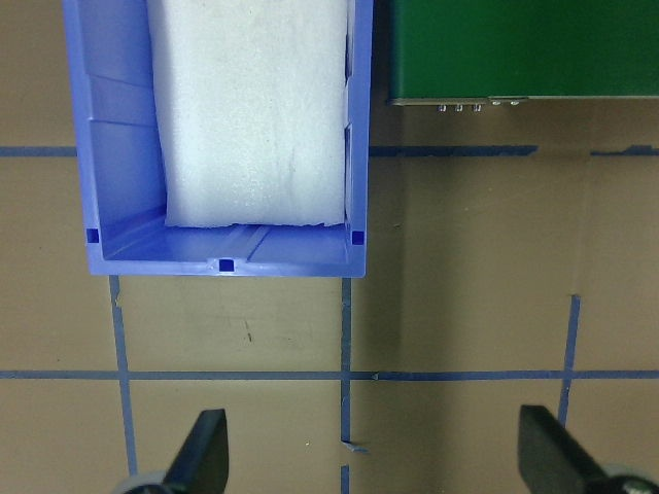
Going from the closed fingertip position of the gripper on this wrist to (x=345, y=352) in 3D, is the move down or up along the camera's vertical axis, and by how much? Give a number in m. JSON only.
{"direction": "down", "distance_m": 0.054}

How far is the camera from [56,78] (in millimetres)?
449

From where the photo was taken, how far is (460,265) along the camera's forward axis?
0.49 m

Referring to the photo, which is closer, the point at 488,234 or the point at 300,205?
the point at 300,205

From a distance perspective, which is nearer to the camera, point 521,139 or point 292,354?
point 521,139

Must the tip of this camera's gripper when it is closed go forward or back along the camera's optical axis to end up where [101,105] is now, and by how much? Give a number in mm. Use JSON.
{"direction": "forward", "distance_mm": 181}

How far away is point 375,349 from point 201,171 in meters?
0.25

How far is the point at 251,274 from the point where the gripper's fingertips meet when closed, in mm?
201

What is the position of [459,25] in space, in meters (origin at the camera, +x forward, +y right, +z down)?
(0.370, 0.099, -0.174)

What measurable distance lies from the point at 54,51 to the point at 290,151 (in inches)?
9.53

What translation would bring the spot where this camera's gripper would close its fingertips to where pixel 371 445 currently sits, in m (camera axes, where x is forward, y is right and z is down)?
(0.376, 0.031, 0.163)

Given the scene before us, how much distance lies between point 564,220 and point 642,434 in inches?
10.63

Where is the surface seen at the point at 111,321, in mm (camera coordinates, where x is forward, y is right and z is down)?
(502, -232, 77)

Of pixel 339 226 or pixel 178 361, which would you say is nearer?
pixel 339 226

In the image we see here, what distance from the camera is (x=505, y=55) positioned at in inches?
14.77

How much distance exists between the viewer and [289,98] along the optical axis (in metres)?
0.42

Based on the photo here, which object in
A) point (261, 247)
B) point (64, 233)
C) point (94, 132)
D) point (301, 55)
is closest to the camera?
point (94, 132)

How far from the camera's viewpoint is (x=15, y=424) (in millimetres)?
529

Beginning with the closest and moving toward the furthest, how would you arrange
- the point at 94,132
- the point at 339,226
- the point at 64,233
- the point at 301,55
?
the point at 94,132 < the point at 301,55 < the point at 339,226 < the point at 64,233

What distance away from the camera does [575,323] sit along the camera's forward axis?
505 mm

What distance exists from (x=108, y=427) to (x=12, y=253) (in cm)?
21.3

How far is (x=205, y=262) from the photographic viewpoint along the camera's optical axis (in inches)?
13.61

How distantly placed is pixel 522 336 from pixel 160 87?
0.43 metres

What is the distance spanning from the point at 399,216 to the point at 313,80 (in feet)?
0.51

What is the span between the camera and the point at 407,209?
47.7 centimetres

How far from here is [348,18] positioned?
1.316 ft

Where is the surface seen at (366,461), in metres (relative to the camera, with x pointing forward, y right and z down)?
(0.541, 0.038, 0.241)
